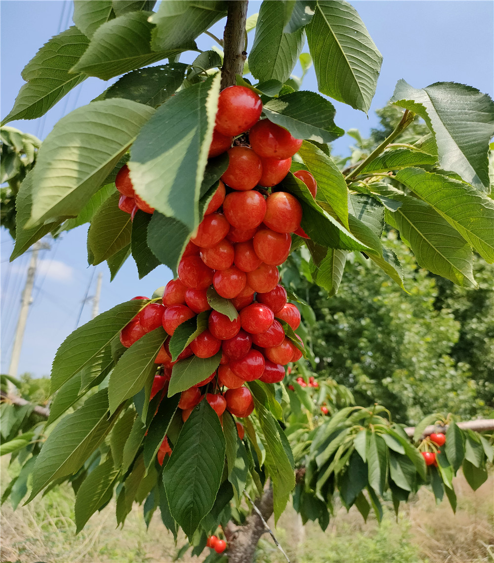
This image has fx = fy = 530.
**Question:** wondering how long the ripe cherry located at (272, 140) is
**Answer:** I make the ripe cherry located at (272, 140) about 0.025 m.

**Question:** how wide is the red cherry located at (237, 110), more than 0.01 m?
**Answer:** yes

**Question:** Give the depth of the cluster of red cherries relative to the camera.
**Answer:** It's roughly 0.293 m from the lens.

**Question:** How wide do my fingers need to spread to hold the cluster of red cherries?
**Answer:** 0.097 m wide.

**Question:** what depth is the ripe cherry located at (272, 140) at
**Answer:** I'd say 0.259 m.

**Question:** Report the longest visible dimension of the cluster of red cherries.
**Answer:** 0.209 m or so.

